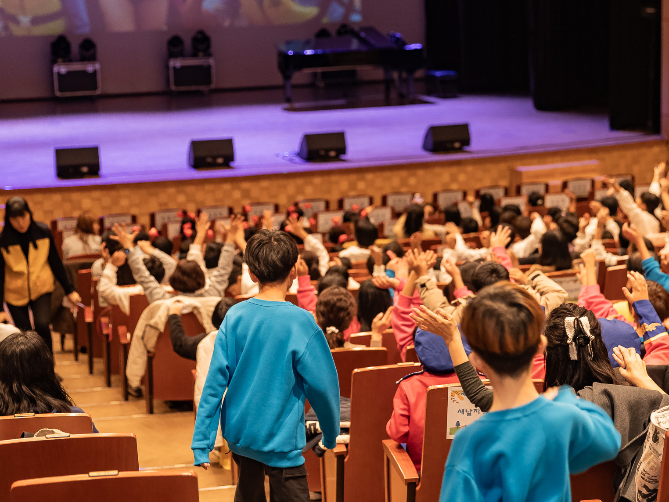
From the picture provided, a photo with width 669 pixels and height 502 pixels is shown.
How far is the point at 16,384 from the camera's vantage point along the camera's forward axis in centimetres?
344

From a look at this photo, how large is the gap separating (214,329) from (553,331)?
2709 millimetres

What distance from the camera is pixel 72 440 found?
9.14 ft

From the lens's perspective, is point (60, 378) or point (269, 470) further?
point (60, 378)

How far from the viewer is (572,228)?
709cm

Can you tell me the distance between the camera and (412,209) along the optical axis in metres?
8.10

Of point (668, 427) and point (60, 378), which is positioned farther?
point (60, 378)

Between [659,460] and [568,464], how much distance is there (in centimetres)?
68

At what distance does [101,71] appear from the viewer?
18.3m

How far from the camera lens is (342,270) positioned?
5548mm

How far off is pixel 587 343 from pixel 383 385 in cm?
96

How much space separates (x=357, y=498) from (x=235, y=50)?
1557cm

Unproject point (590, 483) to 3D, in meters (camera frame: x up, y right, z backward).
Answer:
(-0.66, 0.73, -2.90)

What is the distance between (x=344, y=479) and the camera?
373cm

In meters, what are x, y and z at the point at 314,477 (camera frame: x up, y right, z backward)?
(-0.96, -0.09, -4.38)

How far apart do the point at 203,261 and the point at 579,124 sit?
9.37 m

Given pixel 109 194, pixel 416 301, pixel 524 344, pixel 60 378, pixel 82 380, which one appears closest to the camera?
pixel 524 344

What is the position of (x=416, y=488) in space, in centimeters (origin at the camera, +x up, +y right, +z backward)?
(-72, 25, -313)

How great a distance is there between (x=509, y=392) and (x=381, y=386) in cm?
168

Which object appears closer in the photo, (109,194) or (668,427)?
(668,427)

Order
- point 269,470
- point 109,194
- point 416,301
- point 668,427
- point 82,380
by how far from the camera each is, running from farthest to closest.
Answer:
point 109,194, point 82,380, point 416,301, point 269,470, point 668,427

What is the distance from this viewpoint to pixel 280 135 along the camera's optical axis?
574 inches

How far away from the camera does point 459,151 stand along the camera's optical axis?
13.0 metres
